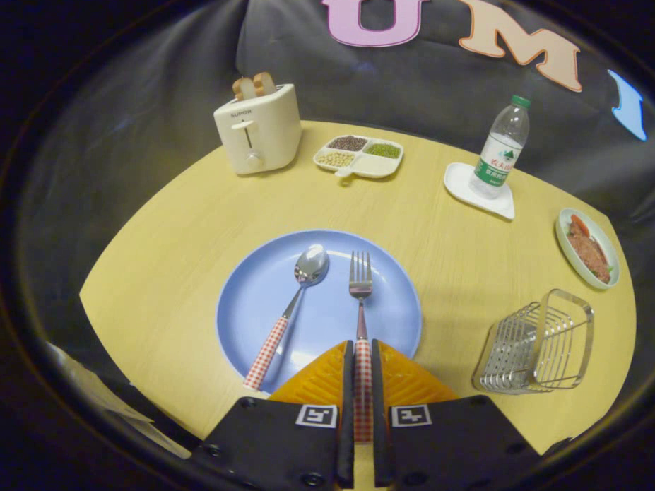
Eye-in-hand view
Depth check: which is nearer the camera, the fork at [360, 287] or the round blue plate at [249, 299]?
Should be the fork.
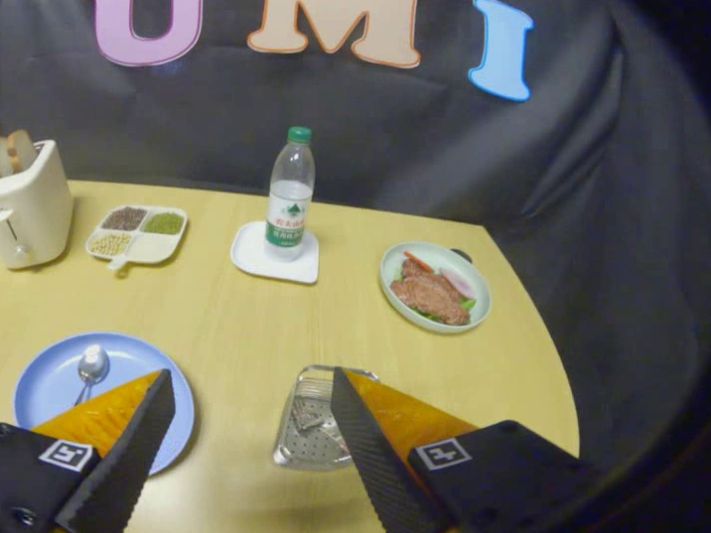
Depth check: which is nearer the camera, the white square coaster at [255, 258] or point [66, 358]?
Should be point [66, 358].
